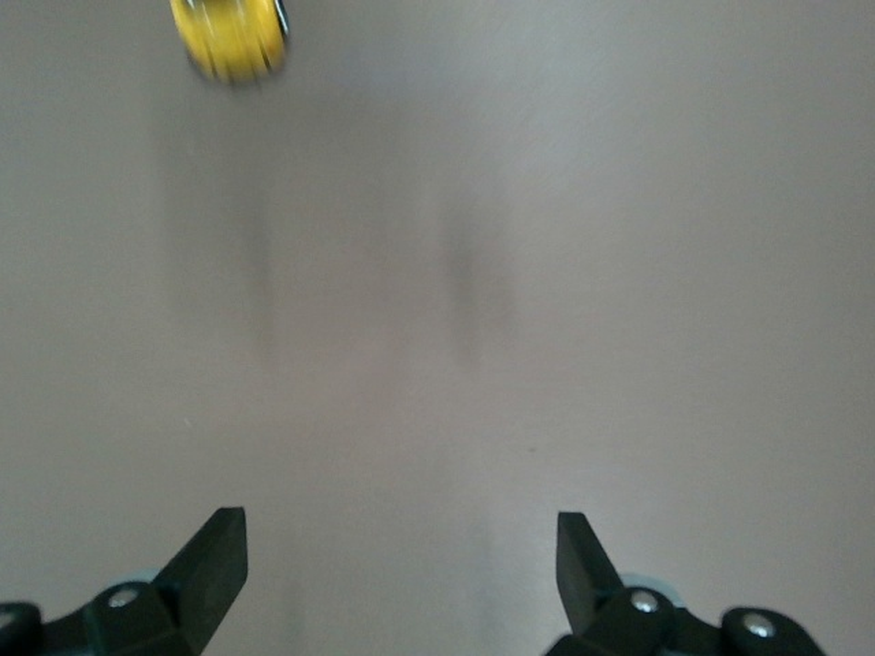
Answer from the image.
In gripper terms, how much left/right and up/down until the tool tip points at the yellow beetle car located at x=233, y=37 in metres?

Left 0.081 m; up 0.181 m

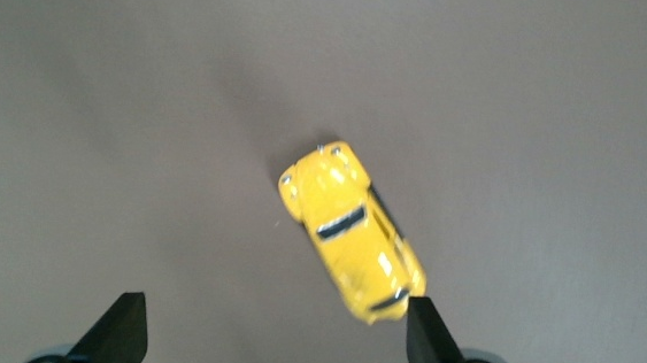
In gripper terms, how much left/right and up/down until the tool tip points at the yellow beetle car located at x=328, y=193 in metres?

Right 0.021 m; up 0.026 m

